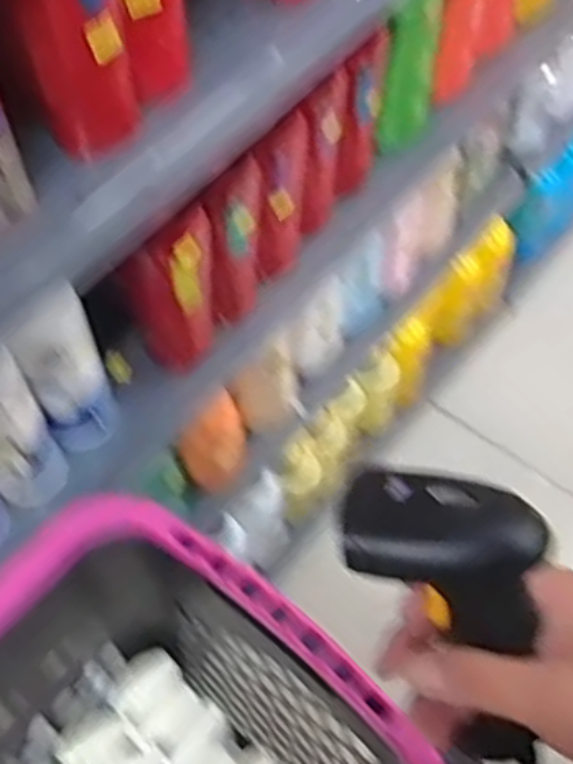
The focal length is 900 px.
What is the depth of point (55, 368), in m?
0.814
